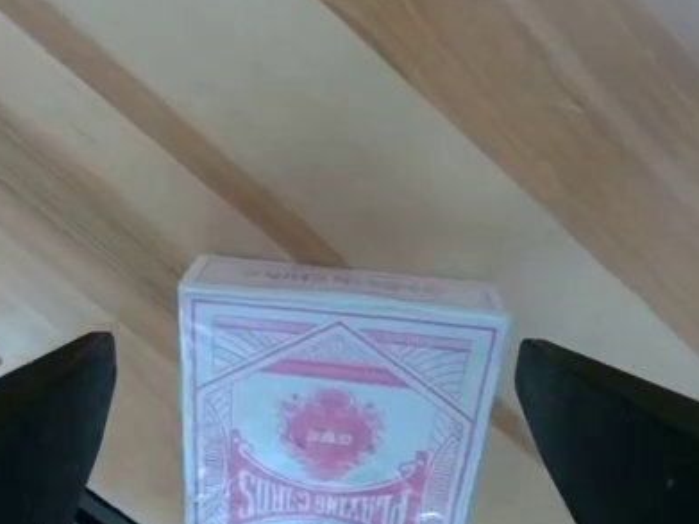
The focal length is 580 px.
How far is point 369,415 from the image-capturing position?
0.123m

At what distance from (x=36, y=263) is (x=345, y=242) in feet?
0.244

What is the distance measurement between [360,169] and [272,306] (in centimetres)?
3.4

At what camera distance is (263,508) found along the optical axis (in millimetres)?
135

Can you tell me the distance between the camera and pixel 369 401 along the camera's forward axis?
0.398 ft

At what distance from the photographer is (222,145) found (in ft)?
0.393

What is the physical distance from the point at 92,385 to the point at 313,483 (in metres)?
0.061

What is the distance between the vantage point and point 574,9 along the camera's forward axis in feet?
0.361

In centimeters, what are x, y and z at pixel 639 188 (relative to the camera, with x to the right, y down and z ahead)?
(5.6, -1.4, 12.3)

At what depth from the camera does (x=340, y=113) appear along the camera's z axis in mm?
117

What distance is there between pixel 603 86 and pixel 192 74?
78mm

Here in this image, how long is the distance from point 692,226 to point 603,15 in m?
0.046

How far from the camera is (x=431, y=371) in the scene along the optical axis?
4.63 inches

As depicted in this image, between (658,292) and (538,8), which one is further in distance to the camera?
(658,292)

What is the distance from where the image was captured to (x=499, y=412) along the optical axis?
0.145 metres

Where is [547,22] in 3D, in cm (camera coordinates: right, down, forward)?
(3.5, -4.3, 11.1)

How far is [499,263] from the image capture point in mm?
130

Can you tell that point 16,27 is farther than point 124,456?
No

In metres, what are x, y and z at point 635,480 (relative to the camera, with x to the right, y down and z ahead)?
(0.038, 0.029, 0.085)

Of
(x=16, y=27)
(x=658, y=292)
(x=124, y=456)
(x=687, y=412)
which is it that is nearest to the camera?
(x=687, y=412)

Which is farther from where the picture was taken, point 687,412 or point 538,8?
point 538,8

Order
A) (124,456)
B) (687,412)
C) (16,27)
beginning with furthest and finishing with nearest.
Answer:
(124,456), (16,27), (687,412)

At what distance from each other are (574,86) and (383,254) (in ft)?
0.159
